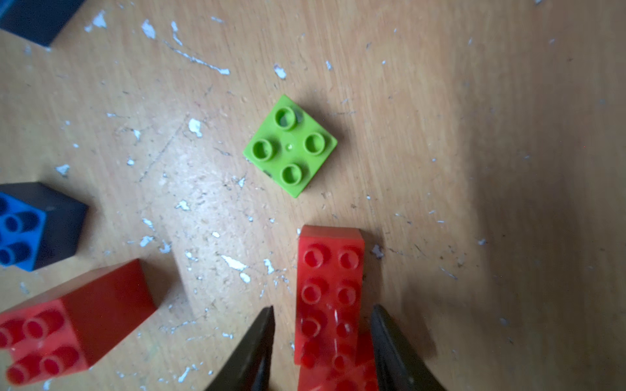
the lime green brick grip opening	3.0cm
distance from camera to the lime green brick	9.5cm
